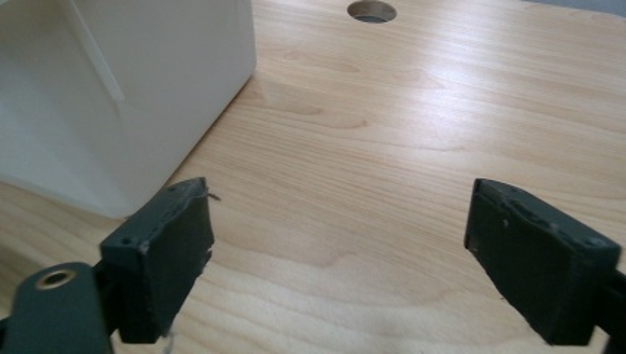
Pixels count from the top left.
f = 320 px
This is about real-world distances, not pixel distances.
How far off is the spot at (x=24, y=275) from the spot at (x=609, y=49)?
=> about 452 mm
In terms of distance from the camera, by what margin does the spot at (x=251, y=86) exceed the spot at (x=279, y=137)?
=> about 33 mm
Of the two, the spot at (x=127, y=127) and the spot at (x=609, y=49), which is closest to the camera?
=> the spot at (x=127, y=127)
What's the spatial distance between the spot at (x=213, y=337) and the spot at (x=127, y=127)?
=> about 101 mm
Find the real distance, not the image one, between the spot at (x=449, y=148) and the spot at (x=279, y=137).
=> about 111 mm
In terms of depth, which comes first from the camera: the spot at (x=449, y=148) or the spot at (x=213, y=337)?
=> the spot at (x=213, y=337)
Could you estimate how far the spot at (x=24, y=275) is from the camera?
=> about 153 mm
